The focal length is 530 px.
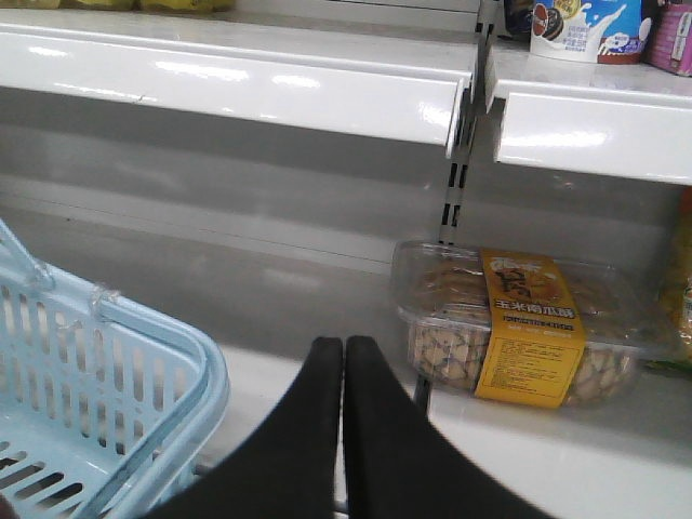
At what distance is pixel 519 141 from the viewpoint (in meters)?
0.220

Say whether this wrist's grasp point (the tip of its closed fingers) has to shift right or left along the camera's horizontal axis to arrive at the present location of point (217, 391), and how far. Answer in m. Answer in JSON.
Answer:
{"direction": "left", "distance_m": 0.069}

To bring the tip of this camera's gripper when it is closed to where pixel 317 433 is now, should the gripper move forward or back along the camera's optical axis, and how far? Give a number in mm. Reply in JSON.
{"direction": "back", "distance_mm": 42}

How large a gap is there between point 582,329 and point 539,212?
200 mm

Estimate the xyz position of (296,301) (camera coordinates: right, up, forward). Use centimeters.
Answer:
(-5.7, -6.7, 62.8)

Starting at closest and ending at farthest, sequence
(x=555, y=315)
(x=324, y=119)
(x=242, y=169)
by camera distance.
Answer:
1. (x=324, y=119)
2. (x=555, y=315)
3. (x=242, y=169)

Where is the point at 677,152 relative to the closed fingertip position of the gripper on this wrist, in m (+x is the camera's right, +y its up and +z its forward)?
(0.129, 0.066, 0.089)

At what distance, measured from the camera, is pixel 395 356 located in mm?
546

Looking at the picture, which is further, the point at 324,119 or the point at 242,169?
the point at 242,169

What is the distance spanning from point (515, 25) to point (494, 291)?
0.228m

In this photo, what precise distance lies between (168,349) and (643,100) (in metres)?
0.289

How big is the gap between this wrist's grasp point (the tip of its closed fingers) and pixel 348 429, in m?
0.023

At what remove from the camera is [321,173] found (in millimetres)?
662

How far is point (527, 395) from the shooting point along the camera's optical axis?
470 millimetres

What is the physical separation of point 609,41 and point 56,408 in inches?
18.34

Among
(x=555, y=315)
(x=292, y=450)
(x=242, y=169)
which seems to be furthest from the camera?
(x=242, y=169)

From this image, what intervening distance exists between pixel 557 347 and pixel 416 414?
389 mm

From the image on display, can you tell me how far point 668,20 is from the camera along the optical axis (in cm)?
30.6

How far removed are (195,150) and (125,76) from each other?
1.400 ft

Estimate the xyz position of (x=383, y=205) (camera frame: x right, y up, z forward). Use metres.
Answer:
(0.047, 0.047, 0.657)

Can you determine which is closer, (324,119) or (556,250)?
(324,119)

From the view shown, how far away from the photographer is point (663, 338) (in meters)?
0.445

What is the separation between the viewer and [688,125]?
0.681 ft

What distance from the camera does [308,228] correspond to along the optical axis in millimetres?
698

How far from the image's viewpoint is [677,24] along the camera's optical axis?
293mm

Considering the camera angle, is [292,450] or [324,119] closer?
[292,450]

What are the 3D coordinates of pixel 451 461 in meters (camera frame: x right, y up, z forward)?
(0.014, -0.029, 0.072)
